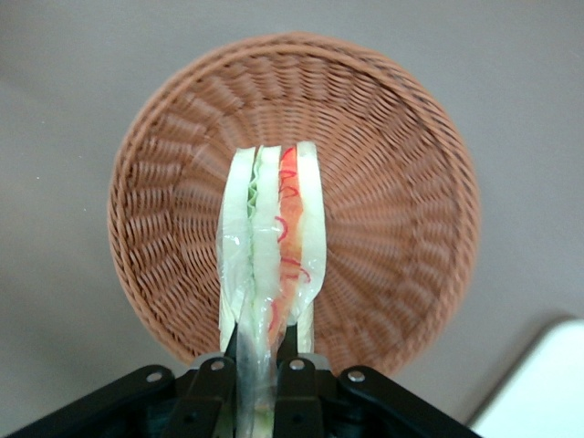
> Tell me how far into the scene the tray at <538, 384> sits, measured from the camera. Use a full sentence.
In camera coordinates, the tray at <538, 384> has a depth of 34.3 centimeters.
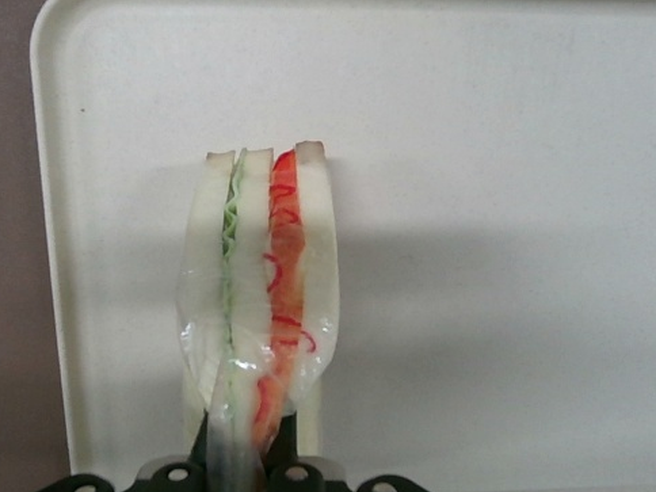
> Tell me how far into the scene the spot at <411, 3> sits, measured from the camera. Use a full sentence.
In camera coordinates, the spot at <411, 3> has a depth of 23.3 centimeters.
